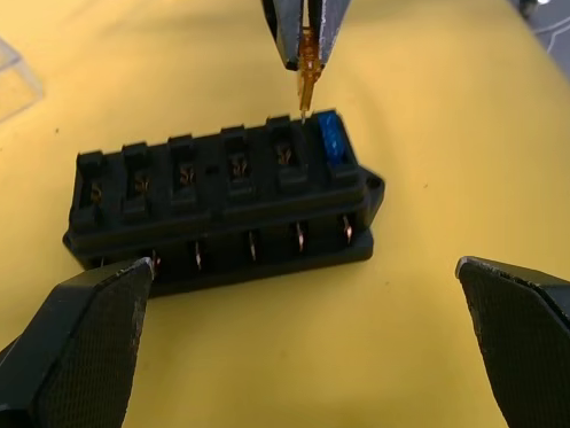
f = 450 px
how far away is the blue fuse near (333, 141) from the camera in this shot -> About 13.2 cm from the camera.
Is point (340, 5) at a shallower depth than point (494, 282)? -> no
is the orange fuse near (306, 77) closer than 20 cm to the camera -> yes
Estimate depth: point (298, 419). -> The camera is 11.1 cm from point (298, 419).
